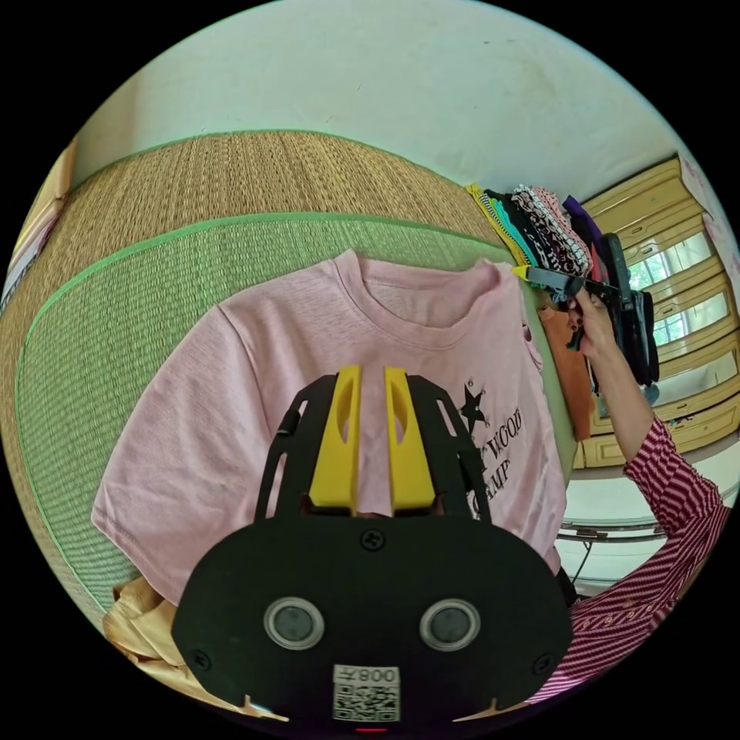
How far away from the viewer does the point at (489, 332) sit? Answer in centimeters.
30.3
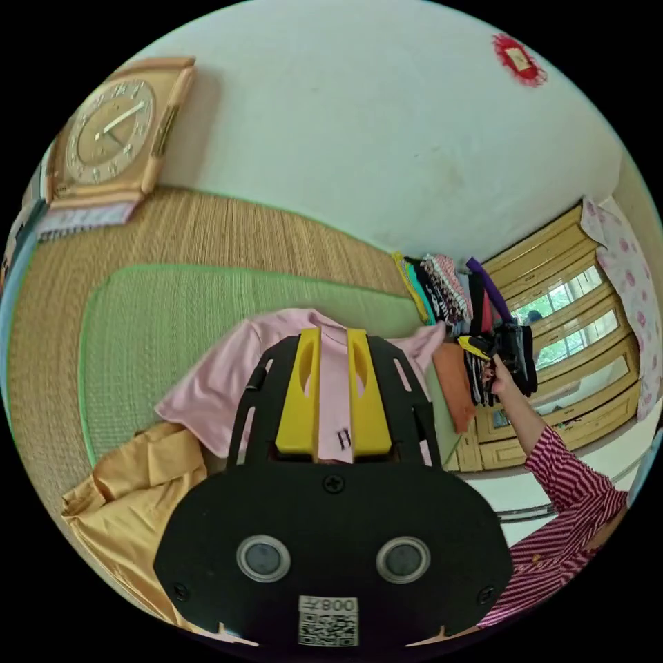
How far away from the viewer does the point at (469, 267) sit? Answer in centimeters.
91.3
